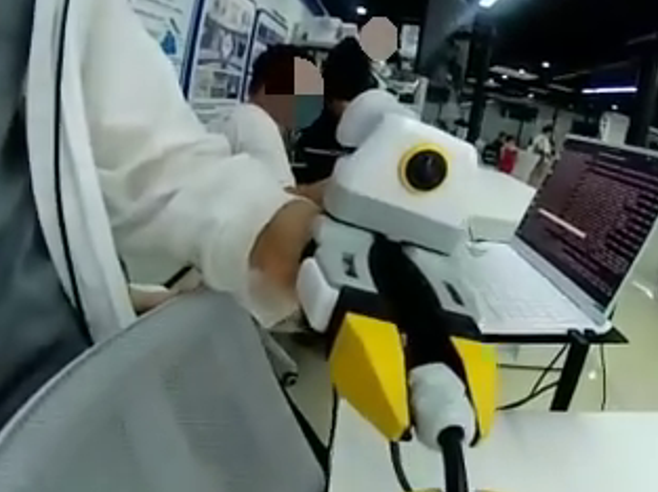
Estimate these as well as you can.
Need the farther of the spot at <440, 9> and the spot at <324, 480> from the camera.
The spot at <440, 9>.
Next, the distance between the spot at <440, 9> and the spot at <324, 480>. I need it in centimeters.
127 centimeters.
Assess if the spot at <326, 287> is at a larger distance from the camera than the spot at <406, 169>.
No.
Camera distance of the spot at <440, 461>? I need it in centimeters.
45 centimeters.
Give the depth of the spot at <442, 261> relative to the camera. I need it in centimeters.
24 centimeters.
How far from the camera would you say the spot at <257, 352> is? I need it in centimeters.
40 centimeters.
